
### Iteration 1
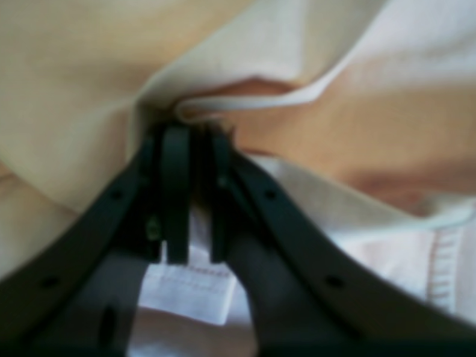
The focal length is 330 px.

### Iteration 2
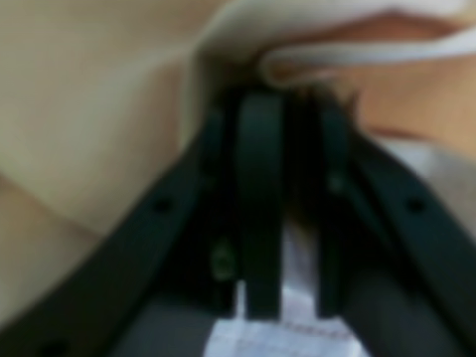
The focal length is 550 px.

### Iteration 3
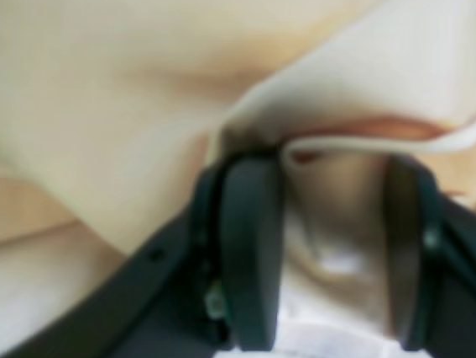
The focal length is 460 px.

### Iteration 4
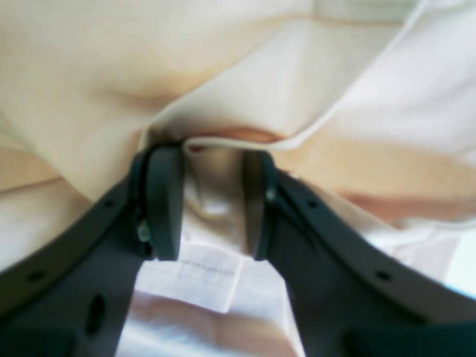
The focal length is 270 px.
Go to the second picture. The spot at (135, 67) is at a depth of 13.4 centimeters.
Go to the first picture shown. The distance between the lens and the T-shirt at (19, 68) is 11.9 centimeters.
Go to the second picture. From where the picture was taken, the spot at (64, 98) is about 13.8 centimeters away.
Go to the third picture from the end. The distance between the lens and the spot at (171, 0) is 12.8 centimeters.
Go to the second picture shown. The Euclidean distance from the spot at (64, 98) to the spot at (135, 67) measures 2.0 centimeters.
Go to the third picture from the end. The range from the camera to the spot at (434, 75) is 12.4 centimeters.
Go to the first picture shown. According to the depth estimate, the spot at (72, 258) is 6.0 centimeters from the camera.
